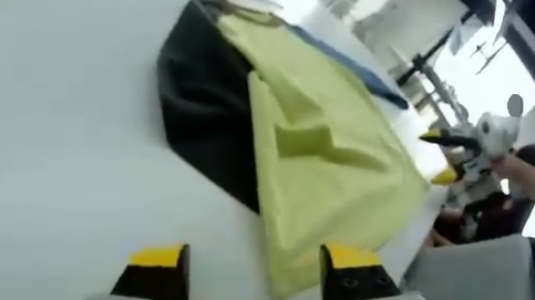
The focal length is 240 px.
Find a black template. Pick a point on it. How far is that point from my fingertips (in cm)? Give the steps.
Where the fingertips would meet: pixel (248, 238), depth ≈ 12.4 cm
Black template: pixel (205, 103), depth ≈ 18.5 cm
Forward = object depth - fingertip depth = 18.5 - 12.4 = 6.1 cm
Right of the fingertips ≈ -3.6 cm
Down from the fingertips ≈ -8.6 cm
Distance = √(forward² + right² + down²) = √(6.1² + (-3.6)² + (-8.6)²) = 11.1 cm
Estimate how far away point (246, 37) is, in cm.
29.3
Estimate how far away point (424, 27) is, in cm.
303.6
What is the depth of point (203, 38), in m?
0.22
